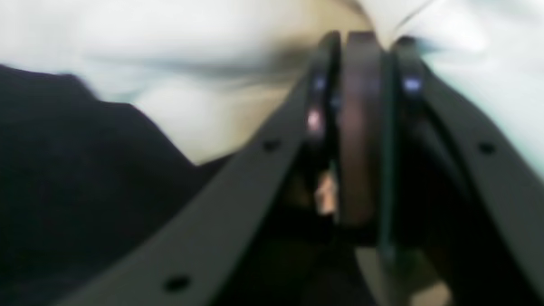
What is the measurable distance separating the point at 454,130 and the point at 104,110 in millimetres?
174

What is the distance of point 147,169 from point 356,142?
14.9 cm

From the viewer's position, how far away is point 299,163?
0.288ft

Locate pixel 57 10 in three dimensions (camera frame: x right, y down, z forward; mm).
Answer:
(-79, -55, 205)

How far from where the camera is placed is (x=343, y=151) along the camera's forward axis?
0.318ft

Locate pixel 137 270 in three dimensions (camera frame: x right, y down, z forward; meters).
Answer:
(-0.016, 0.014, 0.067)

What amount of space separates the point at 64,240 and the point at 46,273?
23mm

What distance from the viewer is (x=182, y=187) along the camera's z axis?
0.738 feet

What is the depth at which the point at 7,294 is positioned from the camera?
0.930ft

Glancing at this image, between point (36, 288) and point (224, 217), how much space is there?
0.764 feet

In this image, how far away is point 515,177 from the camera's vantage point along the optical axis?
0.07m

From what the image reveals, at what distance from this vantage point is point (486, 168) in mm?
75

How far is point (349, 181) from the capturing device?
98mm

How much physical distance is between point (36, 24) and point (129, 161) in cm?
6.5

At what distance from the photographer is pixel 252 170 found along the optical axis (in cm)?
8.4

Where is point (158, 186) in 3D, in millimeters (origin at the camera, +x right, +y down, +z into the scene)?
(-46, 13, 229)

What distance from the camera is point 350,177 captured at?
0.10 metres
